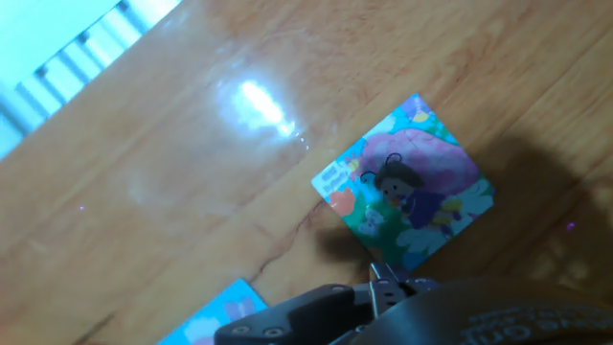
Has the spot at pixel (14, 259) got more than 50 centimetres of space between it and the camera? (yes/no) no
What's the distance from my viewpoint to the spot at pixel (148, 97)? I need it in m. 0.372 metres
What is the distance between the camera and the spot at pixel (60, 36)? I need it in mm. 366 millimetres
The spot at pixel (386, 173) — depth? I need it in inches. 15.0 inches
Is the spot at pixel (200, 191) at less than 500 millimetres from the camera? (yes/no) yes
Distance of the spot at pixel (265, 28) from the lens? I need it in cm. 36.8 centimetres
